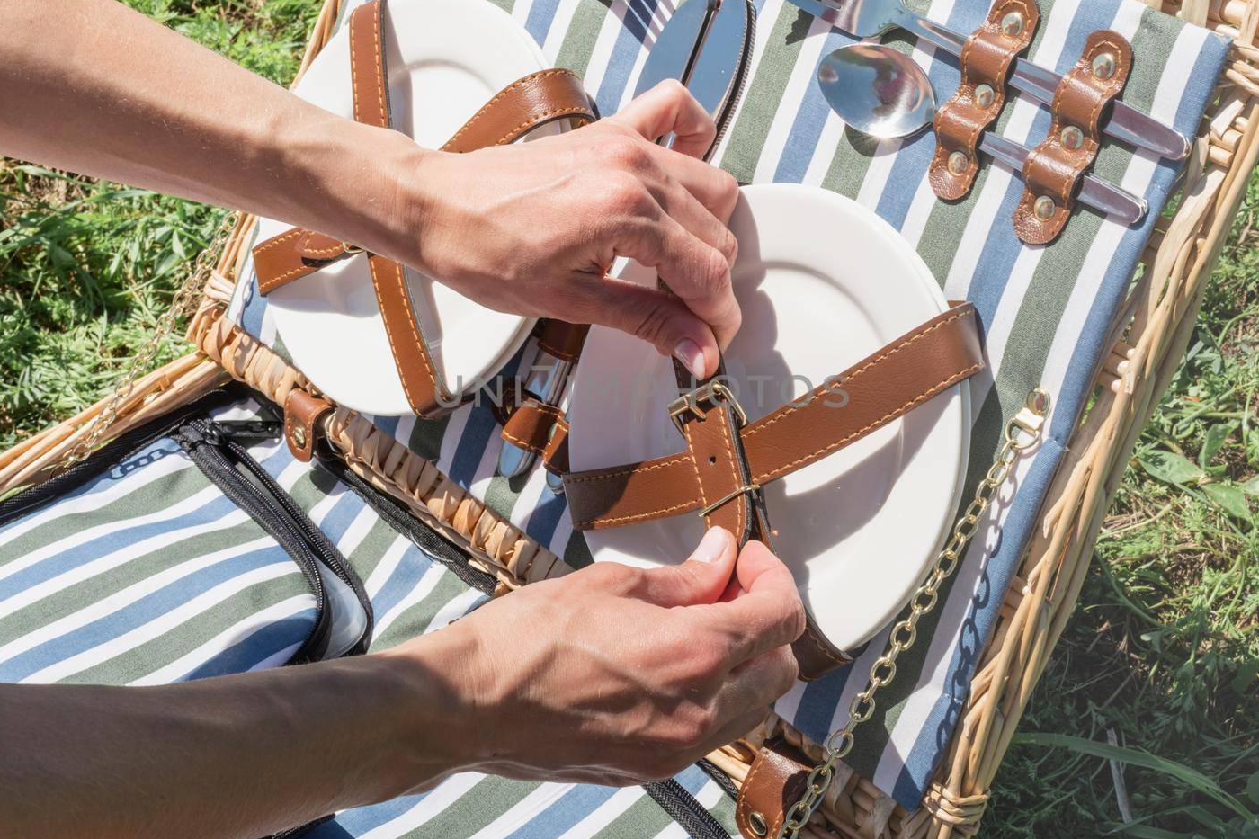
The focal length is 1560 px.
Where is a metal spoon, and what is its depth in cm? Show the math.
Location: (908, 110)
Edges: (818, 64), (1144, 213)
Size in the image = √((1144 - 818)² + (213 - 64)²) = 358 px
Real size ≈ 14.9 cm
Distance = focal length × real size / size in the image = 1560 × 14.9 / 358 = 64.9 cm
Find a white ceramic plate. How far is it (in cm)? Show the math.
Location: (784, 340)
Edges: (745, 189), (853, 647)
Size in the image = √((853 - 745)² + (647 - 189)²) = 471 px
Real size ≈ 19.2 cm
Distance = focal length × real size / size in the image = 1560 × 19.2 / 471 = 63.6 cm
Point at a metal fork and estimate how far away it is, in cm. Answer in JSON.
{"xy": [888, 11], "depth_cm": 64.5}
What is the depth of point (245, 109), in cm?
61.6
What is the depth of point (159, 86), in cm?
60.9
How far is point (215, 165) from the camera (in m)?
0.619
